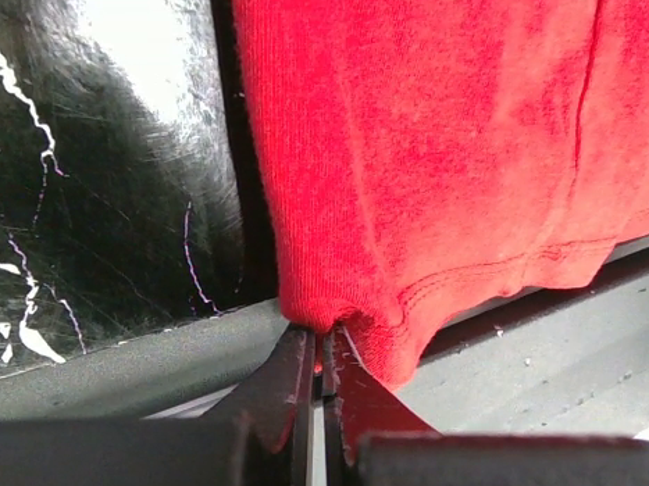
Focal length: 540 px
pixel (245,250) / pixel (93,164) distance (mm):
40
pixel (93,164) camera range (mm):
106
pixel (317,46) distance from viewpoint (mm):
109
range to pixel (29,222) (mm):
105
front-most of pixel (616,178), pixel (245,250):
pixel (245,250)
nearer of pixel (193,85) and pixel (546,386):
pixel (193,85)
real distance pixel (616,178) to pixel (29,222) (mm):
163
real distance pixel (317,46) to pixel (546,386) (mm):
181
